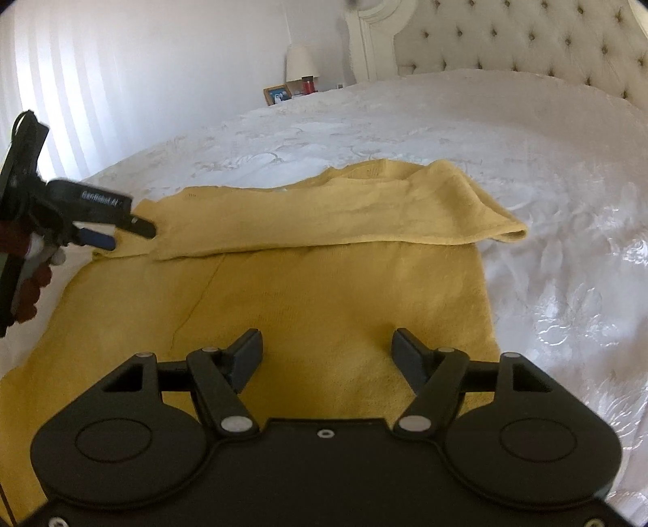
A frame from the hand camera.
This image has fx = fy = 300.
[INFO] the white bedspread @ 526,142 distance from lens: 42 cm.
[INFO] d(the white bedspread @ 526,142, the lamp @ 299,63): 144 cm.
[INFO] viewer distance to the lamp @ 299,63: 139 cm.
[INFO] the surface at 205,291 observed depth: 21 cm.
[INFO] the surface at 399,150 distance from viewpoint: 44 cm.
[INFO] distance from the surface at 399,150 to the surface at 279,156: 21 cm.
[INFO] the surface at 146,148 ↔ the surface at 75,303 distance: 137 cm.
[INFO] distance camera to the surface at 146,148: 123 cm.
